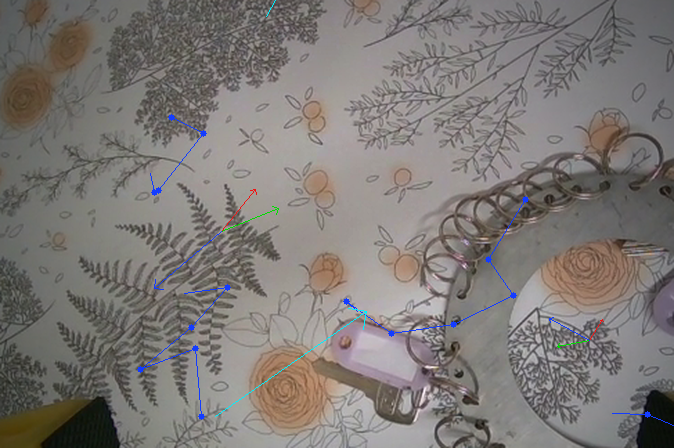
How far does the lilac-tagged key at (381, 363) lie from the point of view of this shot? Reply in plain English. Around 242 mm.
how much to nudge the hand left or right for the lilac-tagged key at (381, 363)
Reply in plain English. Best guess: 5 mm to the right.
